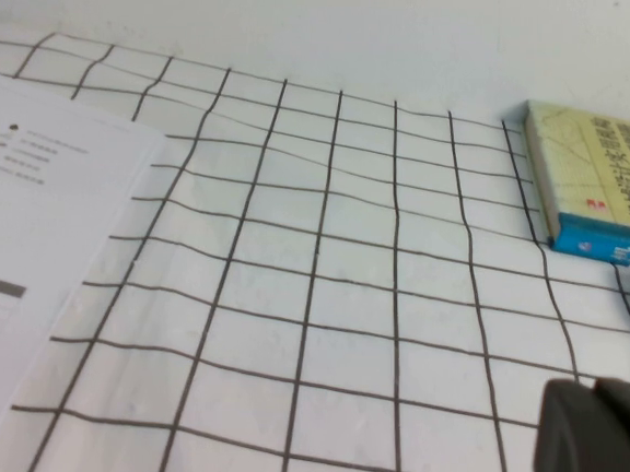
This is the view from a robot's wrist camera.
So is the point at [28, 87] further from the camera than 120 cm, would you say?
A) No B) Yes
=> A
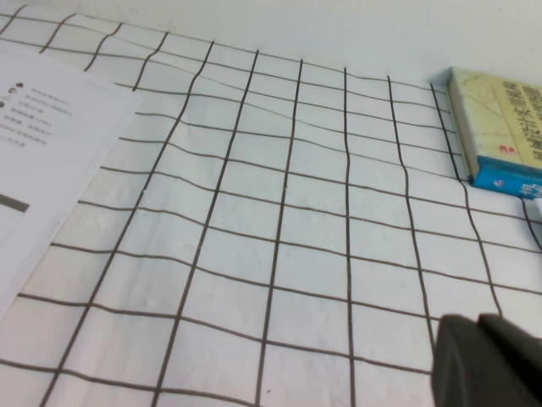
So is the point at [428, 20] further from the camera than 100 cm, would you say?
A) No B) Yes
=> A
